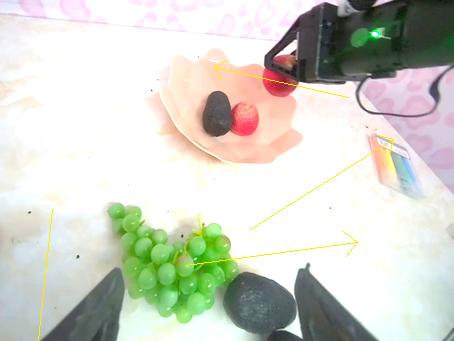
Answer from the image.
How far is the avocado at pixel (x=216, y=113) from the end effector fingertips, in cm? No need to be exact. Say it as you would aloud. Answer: Twenty-nine centimetres
